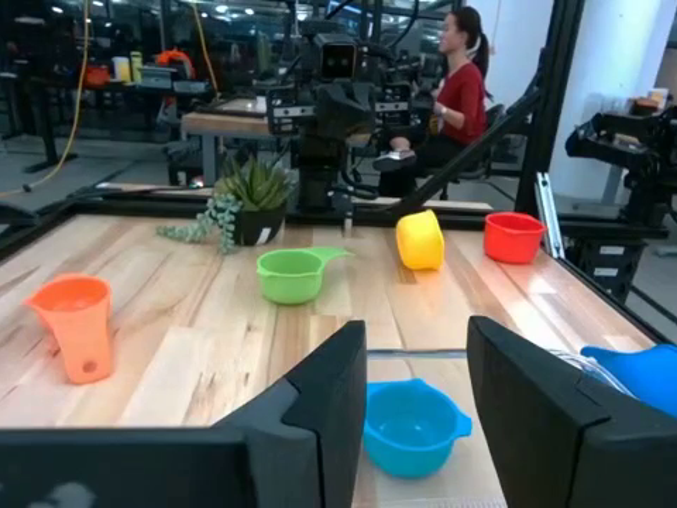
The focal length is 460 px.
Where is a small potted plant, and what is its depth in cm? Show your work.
Position in the image: (246, 210)
Opposite edges: (214, 192), (263, 243)
Size in pixels = √((263 - 214)² + (243 - 192)²) = 71 px
Actual size ≈ 9.4 cm
Depth = focal length · actual size / size in pixels = 460 · 9.4 / 71 = 60.9 cm
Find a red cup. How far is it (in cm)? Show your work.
Position in the image: (515, 232)
Opposite edges: (484, 235), (540, 240)
Size in pixels = √((540 - 484)² + (240 - 235)²) = 56 px
Actual size ≈ 7.9 cm
Depth = focal length · actual size / size in pixels = 460 · 7.9 / 56 = 64.9 cm
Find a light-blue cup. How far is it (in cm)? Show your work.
Position in the image: (415, 424)
Opposite edges: (418, 378), (418, 477)
Size in pixels = 477 - 378 = 99 px
Actual size ≈ 7.0 cm
Depth = focal length · actual size / size in pixels = 460 · 7.0 / 99 = 32.5 cm
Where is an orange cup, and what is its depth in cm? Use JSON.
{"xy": [69, 302], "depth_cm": 42.0}
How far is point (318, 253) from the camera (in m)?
0.537
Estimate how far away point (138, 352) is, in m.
0.395
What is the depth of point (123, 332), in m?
0.422
